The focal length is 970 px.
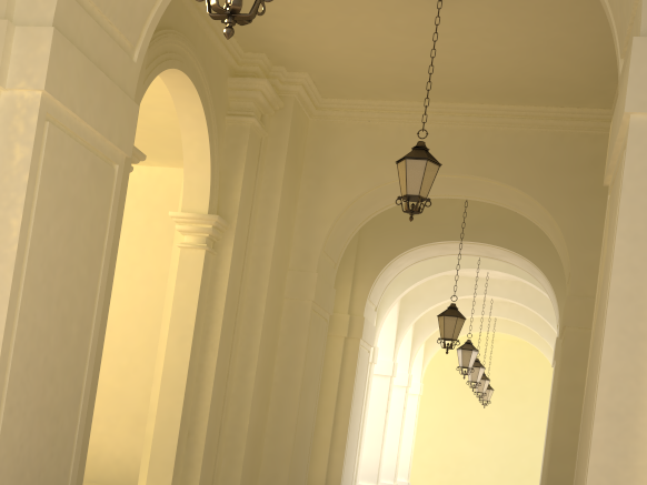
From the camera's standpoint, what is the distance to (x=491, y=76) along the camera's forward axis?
13397 millimetres

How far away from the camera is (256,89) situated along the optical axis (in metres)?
13.4

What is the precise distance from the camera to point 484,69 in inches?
520

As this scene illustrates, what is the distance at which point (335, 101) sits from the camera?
14911 millimetres

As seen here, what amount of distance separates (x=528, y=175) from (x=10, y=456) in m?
9.74

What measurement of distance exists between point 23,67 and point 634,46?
3.72 meters

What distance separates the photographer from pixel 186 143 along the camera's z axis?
1270 centimetres

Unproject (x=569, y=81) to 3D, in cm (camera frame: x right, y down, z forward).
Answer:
(315, -204, 1329)

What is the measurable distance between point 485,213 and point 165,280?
6477 millimetres

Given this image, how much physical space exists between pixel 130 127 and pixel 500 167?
781 cm

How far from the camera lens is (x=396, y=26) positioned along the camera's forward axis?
40.1ft

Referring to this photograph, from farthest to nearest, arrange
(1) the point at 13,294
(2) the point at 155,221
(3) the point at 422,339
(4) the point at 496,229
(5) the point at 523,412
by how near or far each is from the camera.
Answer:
1. (5) the point at 523,412
2. (3) the point at 422,339
3. (2) the point at 155,221
4. (4) the point at 496,229
5. (1) the point at 13,294

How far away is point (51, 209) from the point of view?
6603 mm

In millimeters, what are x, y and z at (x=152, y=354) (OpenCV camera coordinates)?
(-3480, 2278, 19579)

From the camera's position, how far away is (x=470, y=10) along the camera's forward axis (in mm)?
11596

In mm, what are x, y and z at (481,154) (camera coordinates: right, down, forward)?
(2249, -1227, 14502)

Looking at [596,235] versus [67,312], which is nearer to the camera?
[67,312]

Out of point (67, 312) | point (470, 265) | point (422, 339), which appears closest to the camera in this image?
point (67, 312)

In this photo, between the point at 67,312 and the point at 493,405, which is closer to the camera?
the point at 67,312

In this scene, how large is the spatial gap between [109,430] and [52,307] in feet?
43.9

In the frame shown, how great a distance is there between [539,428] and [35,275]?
35078 mm

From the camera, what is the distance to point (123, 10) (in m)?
7.39
